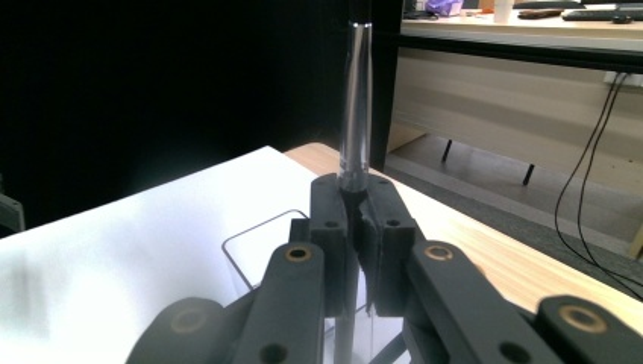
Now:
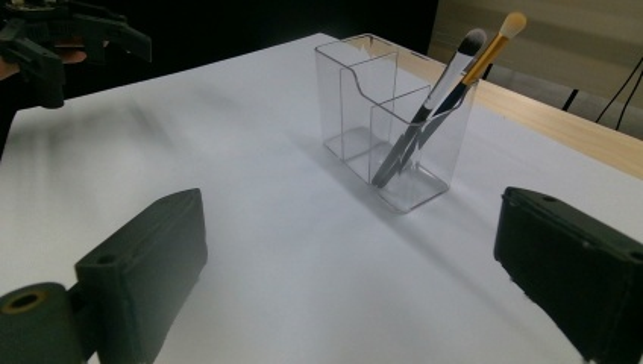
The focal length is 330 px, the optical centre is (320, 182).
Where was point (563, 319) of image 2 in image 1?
on the gripper
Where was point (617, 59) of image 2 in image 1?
[566, 145]
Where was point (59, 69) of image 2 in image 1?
out of view
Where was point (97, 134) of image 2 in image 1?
out of view
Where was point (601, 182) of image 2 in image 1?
out of view
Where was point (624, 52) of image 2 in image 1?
[570, 138]
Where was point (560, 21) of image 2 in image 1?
[508, 109]
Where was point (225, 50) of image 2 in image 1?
[173, 152]
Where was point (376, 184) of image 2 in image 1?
out of view
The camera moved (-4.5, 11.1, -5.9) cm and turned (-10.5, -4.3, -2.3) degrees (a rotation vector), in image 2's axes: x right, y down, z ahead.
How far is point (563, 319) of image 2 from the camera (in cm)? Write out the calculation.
Match in image 1: it moves with the camera, so can't triangulate
Estimated depth ~ 7.3 cm
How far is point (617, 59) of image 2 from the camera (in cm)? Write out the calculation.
Match in image 1: (566, 145)
Lens distortion: small
Without the rotation = (566, 145) rotated by (10.5, 4.3, 2.3) degrees = (620, 89)
Parallax in y = 89 - 59 = 30 px
Pixels from centre = 89 - 182 = -93 px
Depth = (focal length * move down - pixels from centre * move ahead) / parallax = (330 * 11.1 - (-93) * (-5.9)) / 30 = (3663 - 548.7) / 30 = 3114.3 / 30 = 103.8 cm
